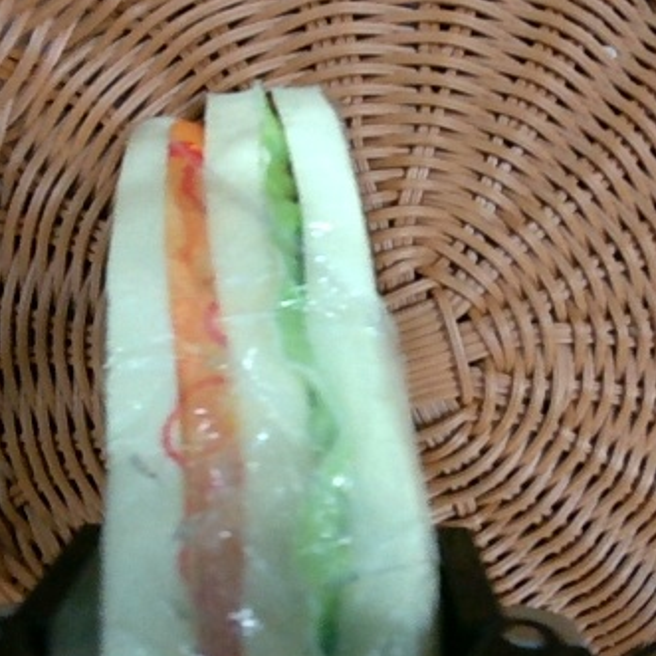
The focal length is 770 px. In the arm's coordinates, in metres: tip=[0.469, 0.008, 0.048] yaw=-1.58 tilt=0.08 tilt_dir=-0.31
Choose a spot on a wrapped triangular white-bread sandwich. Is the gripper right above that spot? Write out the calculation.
Wrapped triangular white-bread sandwich: pixel (260, 478)
Going straight down, the gripper lands at: (277, 555)
Offset right in the image ≈ -0.001 m
Offset up in the image ≈ 0.028 m
Image right, in the arm's axes = (cos(yaw), sin(yaw)) = (cos(-1.58), sin(-1.58)) = (-0.009, -1.000)
Image up, in the arm's axes = (-sin(yaw), cos(yaw)) = (1.000, -0.009)
Move = offset right × image right + offset up × image up = -0.001 × (-0.009, -1.000) + 0.028 × (1.000, -0.009) = (0.028, 0.001) m
Goal = tip + move = (0.469, 0.008) + (0.028, 0.001) = (0.497, 0.009) m
Distance to move = √(0.028² + 0.001²) = 0.028 m
Lined up (within 0.02 m)? 0.028 ≥ 0.02, so no
